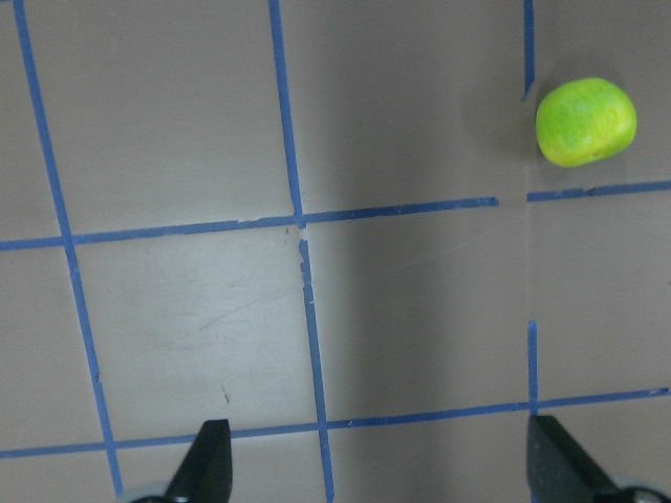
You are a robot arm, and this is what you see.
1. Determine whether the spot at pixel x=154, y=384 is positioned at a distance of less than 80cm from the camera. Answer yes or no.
yes
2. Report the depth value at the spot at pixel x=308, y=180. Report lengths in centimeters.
49.5cm
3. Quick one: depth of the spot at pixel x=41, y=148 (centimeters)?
48.0cm
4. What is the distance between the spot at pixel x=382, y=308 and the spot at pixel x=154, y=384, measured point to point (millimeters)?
264mm
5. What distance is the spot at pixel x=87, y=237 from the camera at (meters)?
0.499m
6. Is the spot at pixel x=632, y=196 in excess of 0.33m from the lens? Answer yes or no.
yes
